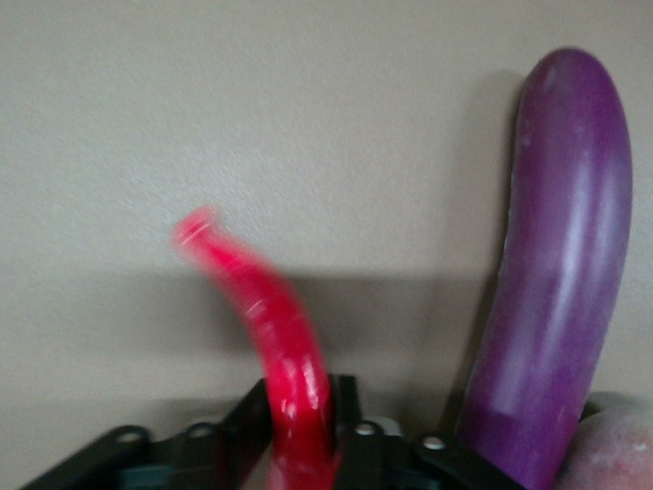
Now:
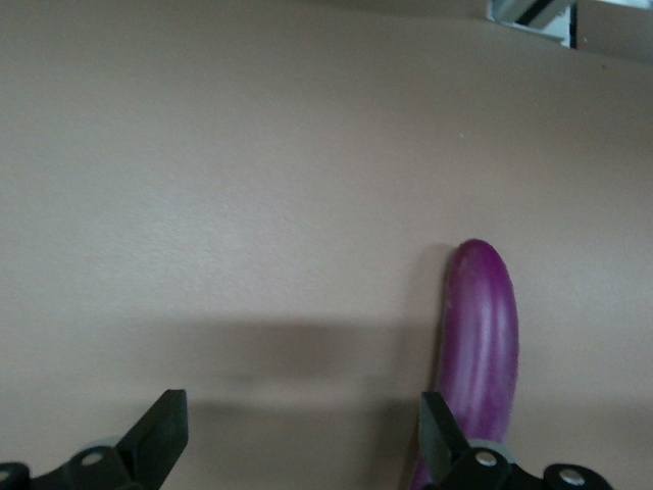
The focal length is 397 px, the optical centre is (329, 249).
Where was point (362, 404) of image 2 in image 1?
[400, 290]
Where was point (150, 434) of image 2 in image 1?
on the gripper
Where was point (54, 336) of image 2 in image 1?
out of view
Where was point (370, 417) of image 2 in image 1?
[411, 306]
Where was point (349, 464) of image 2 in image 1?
[383, 368]
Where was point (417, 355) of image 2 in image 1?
[475, 225]
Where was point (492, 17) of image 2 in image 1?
out of view
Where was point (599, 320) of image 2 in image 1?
out of view
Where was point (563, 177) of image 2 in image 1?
out of view
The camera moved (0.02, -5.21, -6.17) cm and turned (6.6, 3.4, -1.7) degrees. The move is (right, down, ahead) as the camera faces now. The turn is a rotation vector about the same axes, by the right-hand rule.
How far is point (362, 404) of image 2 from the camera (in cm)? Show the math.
Same point in image 1: (400, 290)
Lens distortion: small
With the camera's turn undone = (400, 290) rotated by (-6.6, -3.4, 1.7) degrees = (375, 338)
Parallax in y = 338 − 404 = -66 px
Pixels from centre = 338 − 249 = 89 px
Depth = (focal length × move down − pixels from centre × move ahead) ÷ parallax = (397 × (-5.21) − 89 × (-6.17)) ÷ (-66) = (-2068.37 − (-549.13)) ÷ (-66) = -1519.24 ÷ (-66) = 23.0 cm
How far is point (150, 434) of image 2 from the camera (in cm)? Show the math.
Same point in image 1: it moves with the camera, so can't triangulate
Depth ≈ 11.9 cm
